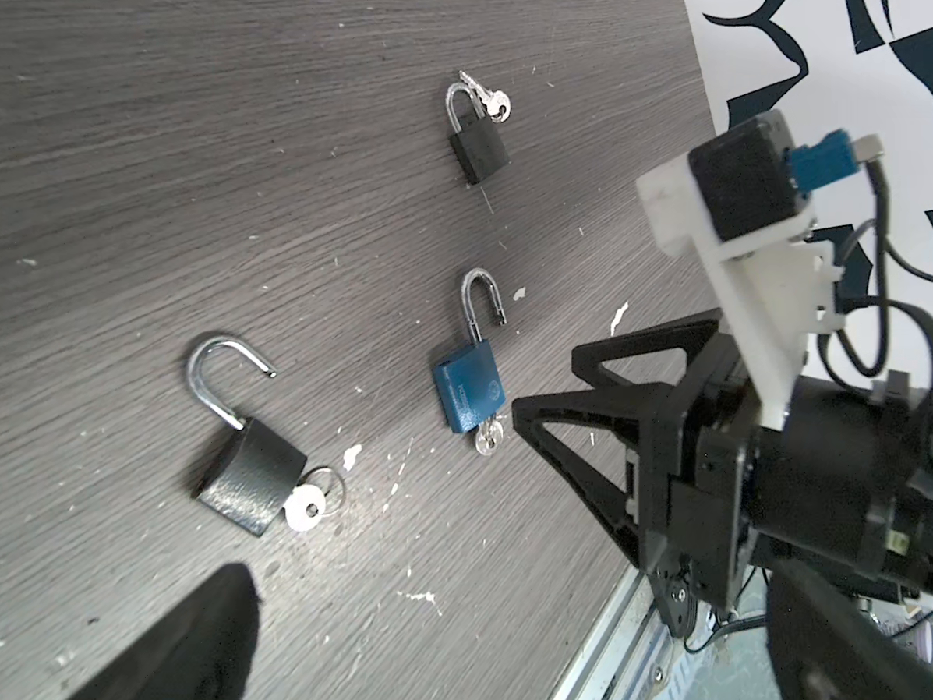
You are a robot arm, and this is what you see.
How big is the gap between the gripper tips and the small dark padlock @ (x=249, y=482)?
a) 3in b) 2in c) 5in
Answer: c
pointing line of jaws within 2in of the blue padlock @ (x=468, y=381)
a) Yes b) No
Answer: b
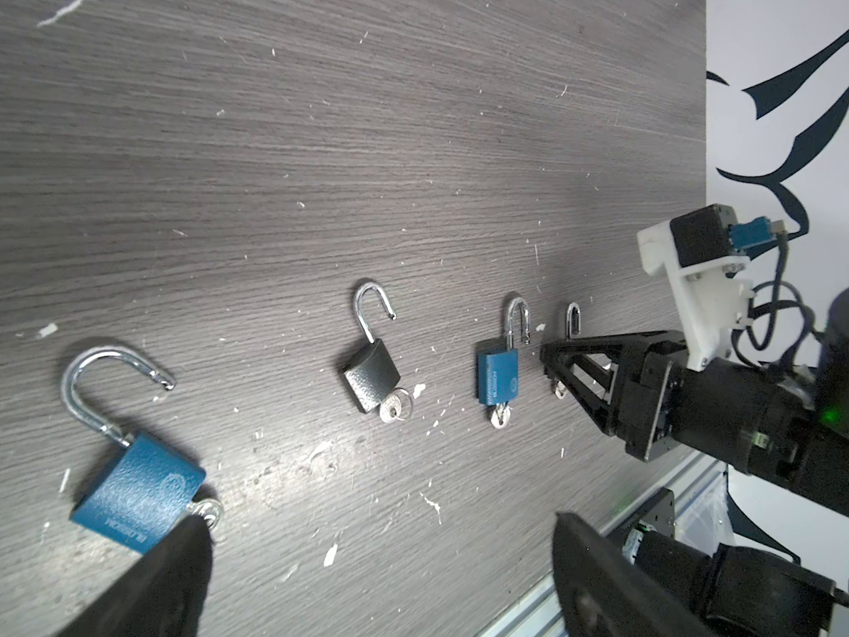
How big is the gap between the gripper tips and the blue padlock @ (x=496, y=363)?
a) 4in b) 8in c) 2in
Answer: b
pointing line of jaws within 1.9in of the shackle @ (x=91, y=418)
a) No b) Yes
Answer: a
